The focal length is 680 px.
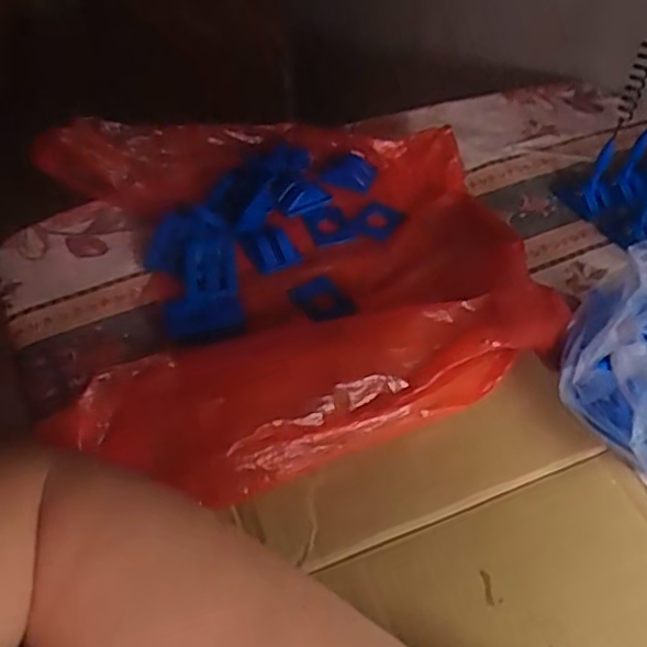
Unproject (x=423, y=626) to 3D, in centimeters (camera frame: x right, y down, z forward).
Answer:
(4.8, 14.5, 32.9)

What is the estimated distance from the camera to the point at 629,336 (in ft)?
1.14

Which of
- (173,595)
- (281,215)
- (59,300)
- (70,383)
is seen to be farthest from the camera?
(281,215)

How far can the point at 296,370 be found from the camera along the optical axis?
388mm

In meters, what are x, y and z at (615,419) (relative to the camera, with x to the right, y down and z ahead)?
(0.160, 0.052, 0.373)

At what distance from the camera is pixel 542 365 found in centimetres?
42.1

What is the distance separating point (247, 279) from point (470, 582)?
0.829 ft

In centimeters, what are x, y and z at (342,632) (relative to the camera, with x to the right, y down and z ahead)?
(0.8, 12.5, 27.8)

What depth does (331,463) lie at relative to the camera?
0.38 m

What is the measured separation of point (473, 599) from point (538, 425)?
0.367 feet

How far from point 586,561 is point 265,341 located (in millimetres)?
219

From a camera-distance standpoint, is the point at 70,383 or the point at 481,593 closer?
the point at 481,593

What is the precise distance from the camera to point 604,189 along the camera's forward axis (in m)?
0.56

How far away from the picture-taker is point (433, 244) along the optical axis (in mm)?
516

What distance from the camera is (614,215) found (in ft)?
1.81

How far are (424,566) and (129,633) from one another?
14.8cm

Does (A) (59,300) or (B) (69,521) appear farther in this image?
(A) (59,300)

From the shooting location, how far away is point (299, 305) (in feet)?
1.55

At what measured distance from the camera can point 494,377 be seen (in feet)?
1.35

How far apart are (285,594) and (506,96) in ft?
1.89

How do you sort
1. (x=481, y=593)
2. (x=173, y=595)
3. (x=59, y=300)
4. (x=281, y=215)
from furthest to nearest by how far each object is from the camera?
(x=281, y=215) → (x=59, y=300) → (x=481, y=593) → (x=173, y=595)

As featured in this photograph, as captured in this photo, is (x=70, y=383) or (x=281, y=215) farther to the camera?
(x=281, y=215)

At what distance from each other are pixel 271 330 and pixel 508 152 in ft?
1.02
